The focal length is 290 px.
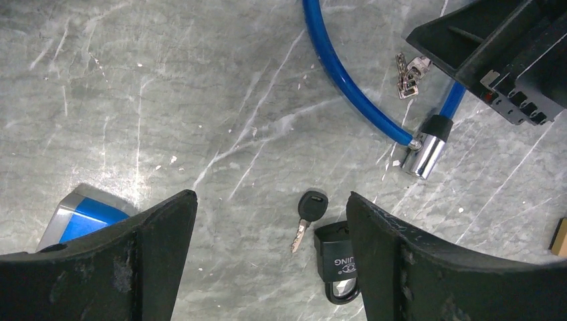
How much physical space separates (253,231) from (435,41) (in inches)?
8.35

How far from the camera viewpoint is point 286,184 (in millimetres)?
258

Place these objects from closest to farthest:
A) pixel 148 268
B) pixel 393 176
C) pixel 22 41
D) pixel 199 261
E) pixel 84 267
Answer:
pixel 84 267 < pixel 148 268 < pixel 22 41 < pixel 199 261 < pixel 393 176

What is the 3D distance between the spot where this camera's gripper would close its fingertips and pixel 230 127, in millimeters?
101

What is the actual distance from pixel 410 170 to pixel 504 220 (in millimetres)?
182

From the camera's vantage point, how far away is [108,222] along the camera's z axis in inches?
8.07

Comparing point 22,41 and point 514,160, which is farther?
point 514,160

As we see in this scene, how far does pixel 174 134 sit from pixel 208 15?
3.60 inches

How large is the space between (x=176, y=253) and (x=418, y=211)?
26.8cm

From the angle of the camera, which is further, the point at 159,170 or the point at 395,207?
the point at 395,207

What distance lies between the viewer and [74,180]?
0.690ft

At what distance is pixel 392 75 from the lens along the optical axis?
0.260m

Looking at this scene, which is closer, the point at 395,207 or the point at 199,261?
the point at 199,261

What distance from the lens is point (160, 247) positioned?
0.345 ft

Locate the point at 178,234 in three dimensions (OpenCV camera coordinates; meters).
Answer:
(-0.044, 0.031, 0.123)

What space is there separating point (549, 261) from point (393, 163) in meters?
0.314

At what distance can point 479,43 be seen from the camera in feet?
0.596

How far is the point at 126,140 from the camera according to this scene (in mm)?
213

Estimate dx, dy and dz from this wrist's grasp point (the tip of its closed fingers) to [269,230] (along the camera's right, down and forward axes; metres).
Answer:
(-0.006, 0.045, 0.115)

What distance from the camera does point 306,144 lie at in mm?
254

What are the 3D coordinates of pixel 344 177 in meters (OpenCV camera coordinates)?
(0.058, 0.014, 0.272)

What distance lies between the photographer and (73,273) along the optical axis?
0.062 meters

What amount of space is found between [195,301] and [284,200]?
12.4cm

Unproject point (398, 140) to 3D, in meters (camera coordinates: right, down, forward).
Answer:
(0.105, -0.020, 0.261)

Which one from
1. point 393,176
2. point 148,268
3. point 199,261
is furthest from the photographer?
point 393,176

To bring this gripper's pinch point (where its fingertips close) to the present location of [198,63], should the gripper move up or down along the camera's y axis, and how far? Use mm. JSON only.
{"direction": "up", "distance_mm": 90}

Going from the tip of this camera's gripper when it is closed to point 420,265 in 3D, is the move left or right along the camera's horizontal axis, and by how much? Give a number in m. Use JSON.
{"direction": "right", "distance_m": 0.040}
